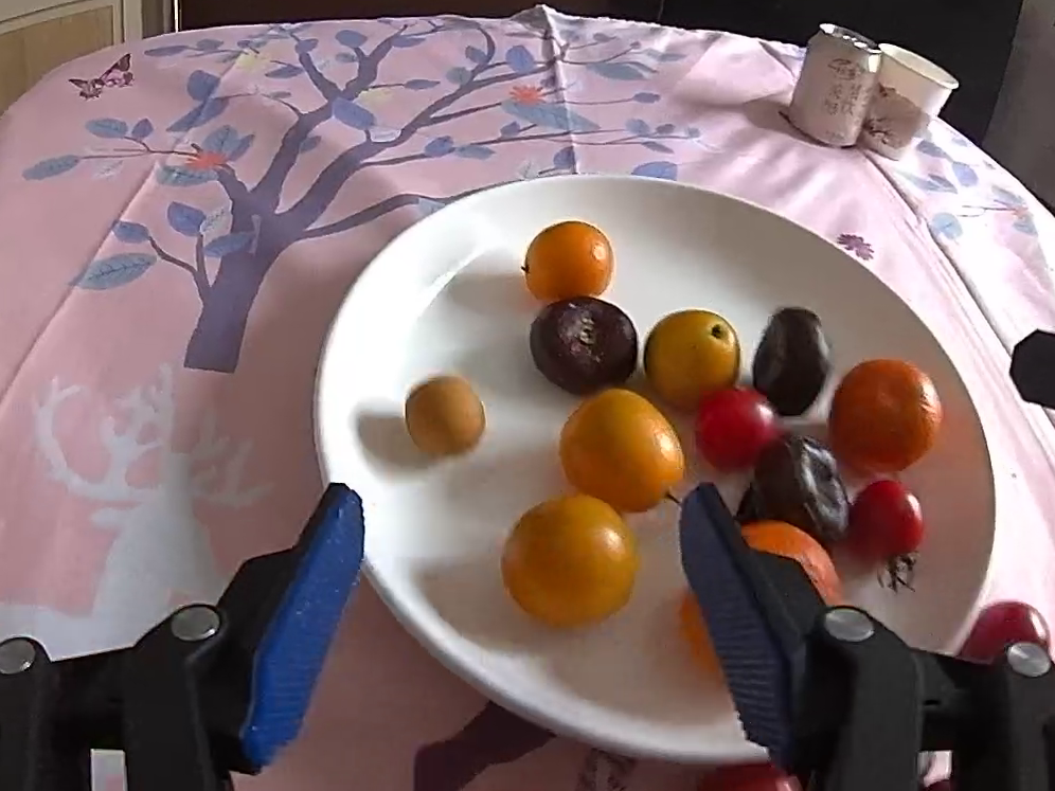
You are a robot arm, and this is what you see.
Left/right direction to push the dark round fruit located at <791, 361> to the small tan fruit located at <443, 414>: left.
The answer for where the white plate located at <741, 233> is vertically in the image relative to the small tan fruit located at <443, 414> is up.
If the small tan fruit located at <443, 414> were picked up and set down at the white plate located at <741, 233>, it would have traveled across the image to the right.
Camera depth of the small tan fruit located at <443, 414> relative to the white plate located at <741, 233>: closer.
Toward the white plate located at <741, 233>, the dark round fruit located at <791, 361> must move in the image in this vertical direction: up.
